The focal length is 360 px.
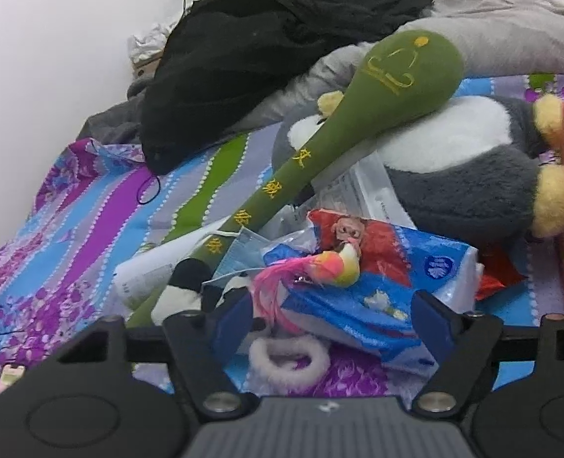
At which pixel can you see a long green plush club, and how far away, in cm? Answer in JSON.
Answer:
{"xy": [374, 111], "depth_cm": 29.6}

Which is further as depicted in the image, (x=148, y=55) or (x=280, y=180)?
(x=148, y=55)

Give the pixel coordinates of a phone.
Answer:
(12, 372)

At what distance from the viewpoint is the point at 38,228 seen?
67.9 cm

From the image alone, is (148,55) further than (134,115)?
Yes

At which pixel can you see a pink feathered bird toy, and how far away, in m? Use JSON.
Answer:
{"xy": [315, 271], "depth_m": 0.243}

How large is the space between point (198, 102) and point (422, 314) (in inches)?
20.87

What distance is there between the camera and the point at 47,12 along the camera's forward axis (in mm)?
1144

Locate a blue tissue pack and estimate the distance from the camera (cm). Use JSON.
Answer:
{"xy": [389, 288], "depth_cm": 24.6}

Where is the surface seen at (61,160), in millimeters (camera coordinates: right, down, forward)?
(-554, -158, 779)

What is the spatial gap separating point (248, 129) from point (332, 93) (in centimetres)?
27.5

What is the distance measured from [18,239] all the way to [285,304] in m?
0.73

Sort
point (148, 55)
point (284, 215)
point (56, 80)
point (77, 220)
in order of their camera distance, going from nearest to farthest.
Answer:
point (284, 215) → point (77, 220) → point (56, 80) → point (148, 55)

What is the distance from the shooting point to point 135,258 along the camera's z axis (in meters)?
0.39

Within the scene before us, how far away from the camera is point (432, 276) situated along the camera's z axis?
23.2cm

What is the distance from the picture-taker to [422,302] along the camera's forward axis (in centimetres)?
10.7

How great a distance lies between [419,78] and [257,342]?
9.94 inches

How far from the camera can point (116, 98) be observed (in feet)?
5.30

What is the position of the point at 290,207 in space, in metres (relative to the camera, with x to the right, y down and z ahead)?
(0.008, -0.021, 0.365)

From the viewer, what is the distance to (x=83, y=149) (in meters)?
0.74

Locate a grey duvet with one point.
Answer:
[547, 7]

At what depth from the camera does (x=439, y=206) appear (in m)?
0.26
